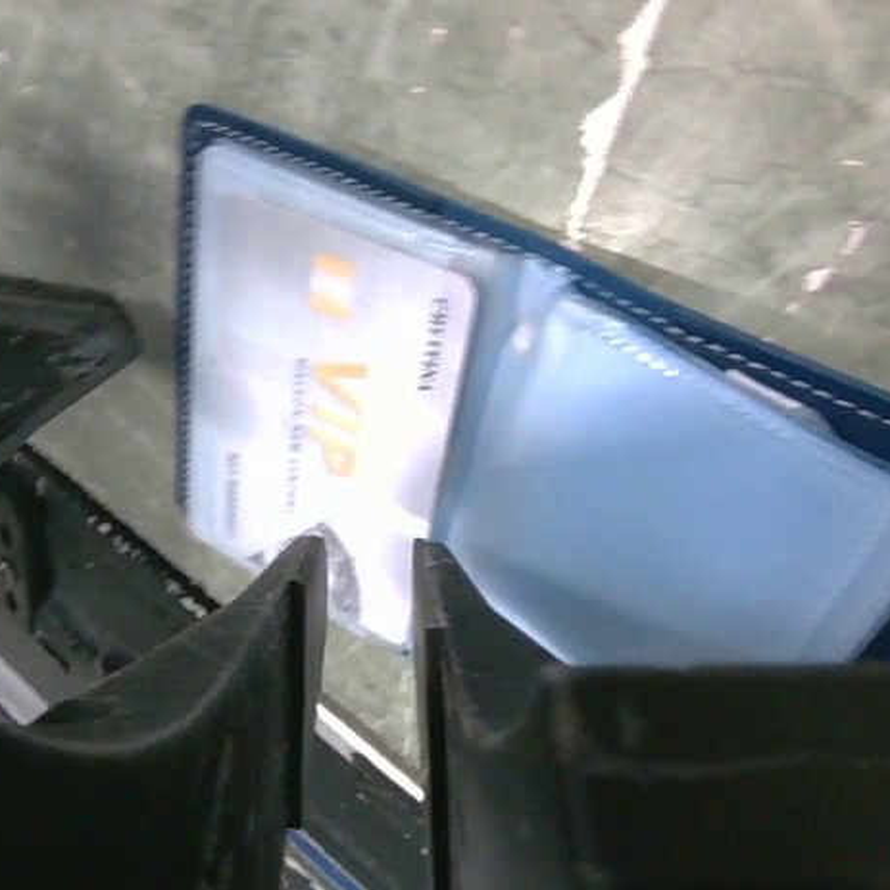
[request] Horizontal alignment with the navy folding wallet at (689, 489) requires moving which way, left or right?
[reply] Right, as far as I can tell.
